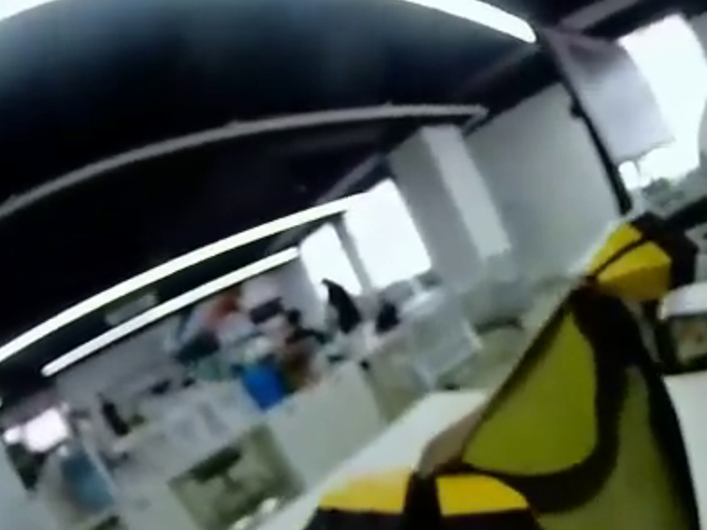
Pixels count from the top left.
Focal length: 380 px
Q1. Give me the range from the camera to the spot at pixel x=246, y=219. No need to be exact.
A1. It's about 481 centimeters away.

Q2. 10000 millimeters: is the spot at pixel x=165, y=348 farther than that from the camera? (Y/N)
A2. N

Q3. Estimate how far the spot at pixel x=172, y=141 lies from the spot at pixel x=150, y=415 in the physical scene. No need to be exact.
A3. 423 centimeters

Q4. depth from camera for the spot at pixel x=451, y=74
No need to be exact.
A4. Roughly 374 centimeters.

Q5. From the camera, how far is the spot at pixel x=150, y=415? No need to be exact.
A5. 482 centimeters from the camera.

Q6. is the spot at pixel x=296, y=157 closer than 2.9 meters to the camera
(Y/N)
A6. N

